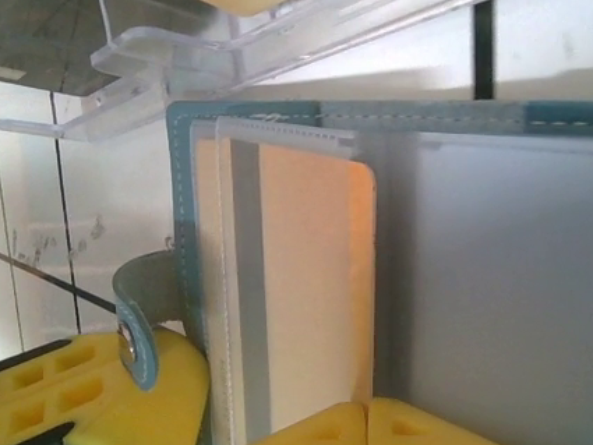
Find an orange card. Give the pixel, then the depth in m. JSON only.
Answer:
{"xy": [314, 293], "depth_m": 0.099}

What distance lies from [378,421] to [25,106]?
240 millimetres

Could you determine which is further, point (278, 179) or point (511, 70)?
point (278, 179)

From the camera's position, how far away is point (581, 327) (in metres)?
0.075

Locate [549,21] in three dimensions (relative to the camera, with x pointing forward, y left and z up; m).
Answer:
(0.073, -0.035, 0.028)

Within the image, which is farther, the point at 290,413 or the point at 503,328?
the point at 290,413

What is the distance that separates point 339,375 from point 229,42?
0.256 ft

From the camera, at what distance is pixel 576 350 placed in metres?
0.075

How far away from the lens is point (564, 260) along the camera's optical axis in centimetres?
7.5

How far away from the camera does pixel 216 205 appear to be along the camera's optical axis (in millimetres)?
119

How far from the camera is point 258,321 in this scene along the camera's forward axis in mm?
114

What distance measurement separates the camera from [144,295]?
5.15 inches

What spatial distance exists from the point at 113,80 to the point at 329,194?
0.113 metres

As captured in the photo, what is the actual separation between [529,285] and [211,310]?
74 mm

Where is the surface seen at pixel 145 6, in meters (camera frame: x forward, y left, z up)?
(0.113, 0.030, 0.043)

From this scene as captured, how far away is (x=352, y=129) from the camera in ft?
0.299

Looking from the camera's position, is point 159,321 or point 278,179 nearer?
point 278,179

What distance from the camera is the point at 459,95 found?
0.086m
